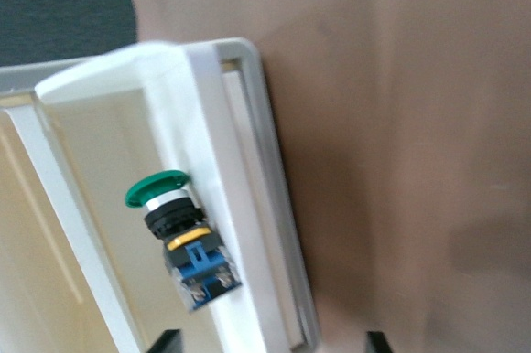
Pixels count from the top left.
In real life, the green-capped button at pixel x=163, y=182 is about 4 centimetres long.
